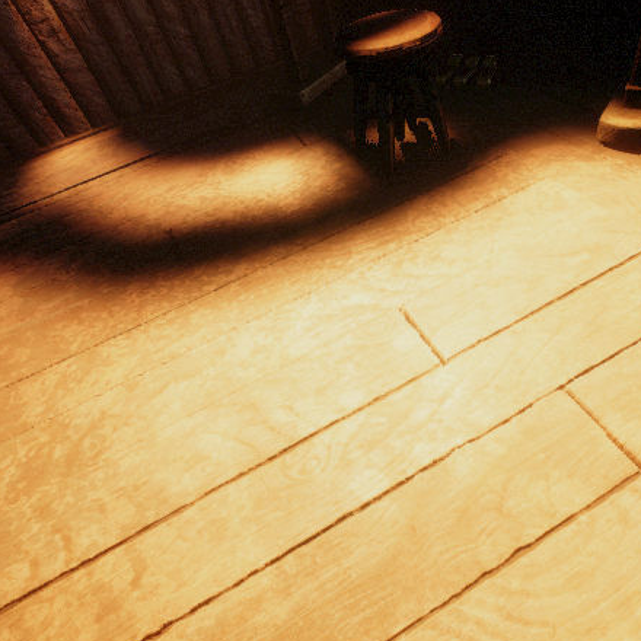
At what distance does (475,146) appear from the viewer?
1.95 metres

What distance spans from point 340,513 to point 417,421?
289mm

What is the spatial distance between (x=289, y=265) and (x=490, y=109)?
128 cm

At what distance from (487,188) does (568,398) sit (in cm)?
95

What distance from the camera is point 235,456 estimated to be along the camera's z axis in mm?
1233

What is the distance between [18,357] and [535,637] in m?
1.75

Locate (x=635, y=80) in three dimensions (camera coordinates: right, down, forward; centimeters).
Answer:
(116, -88, 161)

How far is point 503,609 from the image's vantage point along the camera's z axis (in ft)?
2.79

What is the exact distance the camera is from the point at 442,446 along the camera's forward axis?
3.60 feet

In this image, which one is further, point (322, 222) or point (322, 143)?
point (322, 143)

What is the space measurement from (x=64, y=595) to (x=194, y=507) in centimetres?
32

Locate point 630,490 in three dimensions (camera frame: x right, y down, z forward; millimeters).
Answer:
(657, 360, 918)

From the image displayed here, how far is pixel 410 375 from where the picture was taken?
1.26 m

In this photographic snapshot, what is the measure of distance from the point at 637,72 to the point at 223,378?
1.80m

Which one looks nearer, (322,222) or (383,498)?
(383,498)

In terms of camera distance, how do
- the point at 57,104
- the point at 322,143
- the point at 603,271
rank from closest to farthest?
the point at 603,271 → the point at 322,143 → the point at 57,104

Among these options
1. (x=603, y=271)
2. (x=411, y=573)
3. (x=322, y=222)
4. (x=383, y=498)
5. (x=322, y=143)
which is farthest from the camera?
(x=322, y=143)

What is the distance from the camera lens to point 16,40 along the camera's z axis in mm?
2630

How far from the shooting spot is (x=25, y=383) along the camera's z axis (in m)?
1.63

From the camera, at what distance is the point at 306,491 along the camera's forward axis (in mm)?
1116

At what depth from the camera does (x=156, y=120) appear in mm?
2972

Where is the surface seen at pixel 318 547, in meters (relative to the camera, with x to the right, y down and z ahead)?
(0.00, 0.50, 1.02)

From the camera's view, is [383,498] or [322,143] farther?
[322,143]
